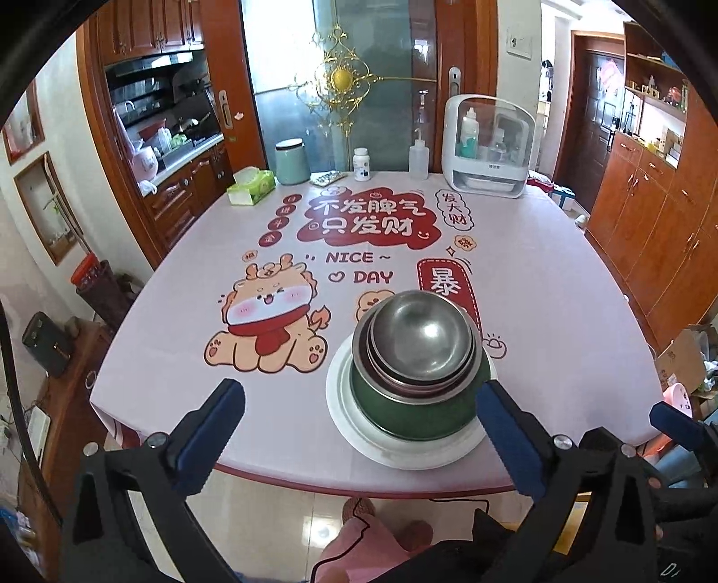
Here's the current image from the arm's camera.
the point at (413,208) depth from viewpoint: 66.3 cm
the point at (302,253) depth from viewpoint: 55.9 cm
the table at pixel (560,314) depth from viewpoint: 40.9 cm
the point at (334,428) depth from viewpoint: 32.0 cm
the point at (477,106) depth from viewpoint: 55.3 cm
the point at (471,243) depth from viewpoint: 55.3 cm
